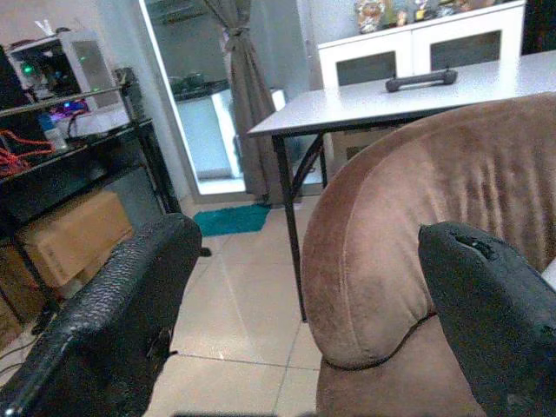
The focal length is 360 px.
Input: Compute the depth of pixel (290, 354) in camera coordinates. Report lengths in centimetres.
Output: Roughly 108.0 cm.
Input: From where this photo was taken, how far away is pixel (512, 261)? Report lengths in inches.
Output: That's 2.8 in.
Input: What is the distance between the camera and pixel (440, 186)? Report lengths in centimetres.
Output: Estimated at 63.4 cm.
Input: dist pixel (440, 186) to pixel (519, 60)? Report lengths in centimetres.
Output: Somewhere around 74.9 cm.
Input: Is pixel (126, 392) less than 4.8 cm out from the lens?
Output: no
